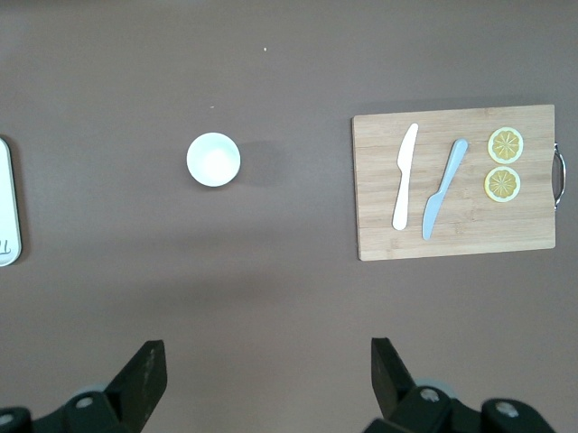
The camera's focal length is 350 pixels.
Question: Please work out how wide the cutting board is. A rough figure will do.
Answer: Something like 13 inches.

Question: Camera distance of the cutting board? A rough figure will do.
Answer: About 22 inches.

